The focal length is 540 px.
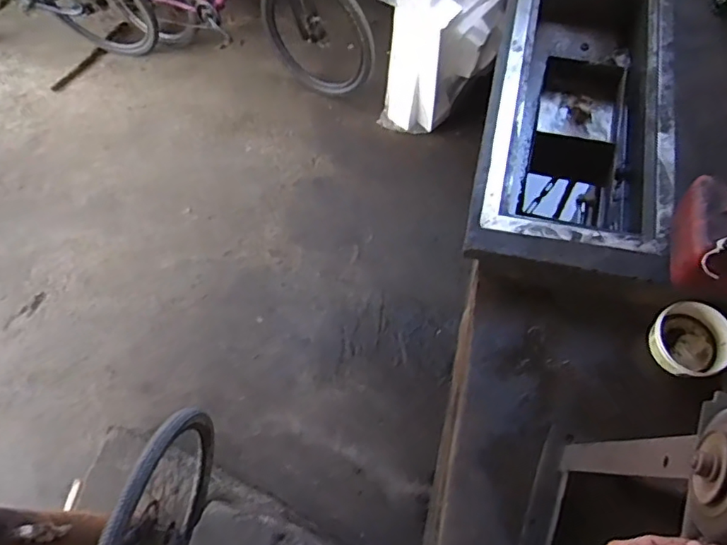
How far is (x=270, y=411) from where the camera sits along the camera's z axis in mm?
2428

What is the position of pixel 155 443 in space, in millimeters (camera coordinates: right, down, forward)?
(-569, 470, 1528)

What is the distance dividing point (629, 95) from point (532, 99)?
363 millimetres

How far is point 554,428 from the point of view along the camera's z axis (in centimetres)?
145.6

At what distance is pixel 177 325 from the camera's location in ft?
8.38

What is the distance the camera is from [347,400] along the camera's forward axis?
241.0 cm

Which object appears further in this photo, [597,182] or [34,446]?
[34,446]

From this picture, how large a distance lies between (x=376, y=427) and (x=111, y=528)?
47.01 inches

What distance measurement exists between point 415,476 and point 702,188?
1.57 metres

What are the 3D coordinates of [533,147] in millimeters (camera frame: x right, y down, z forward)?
(661, -486, 2059)

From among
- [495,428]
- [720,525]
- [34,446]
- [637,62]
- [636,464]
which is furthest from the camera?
[34,446]

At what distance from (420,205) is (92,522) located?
188.8 cm

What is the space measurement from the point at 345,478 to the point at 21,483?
1275 millimetres

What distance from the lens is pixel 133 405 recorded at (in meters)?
2.55

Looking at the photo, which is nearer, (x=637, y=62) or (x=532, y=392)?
(x=532, y=392)

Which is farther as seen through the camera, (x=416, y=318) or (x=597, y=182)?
(x=416, y=318)

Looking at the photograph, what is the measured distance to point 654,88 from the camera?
1.88 meters

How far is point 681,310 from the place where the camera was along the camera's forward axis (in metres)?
1.53

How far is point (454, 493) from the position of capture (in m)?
1.40

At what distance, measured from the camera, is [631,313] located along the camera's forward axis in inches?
60.39

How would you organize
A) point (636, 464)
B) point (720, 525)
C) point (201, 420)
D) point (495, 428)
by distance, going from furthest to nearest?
point (201, 420) > point (495, 428) > point (636, 464) > point (720, 525)

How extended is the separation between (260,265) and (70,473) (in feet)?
4.09

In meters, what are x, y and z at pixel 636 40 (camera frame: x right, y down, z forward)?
(1.060, -0.902, 2.036)
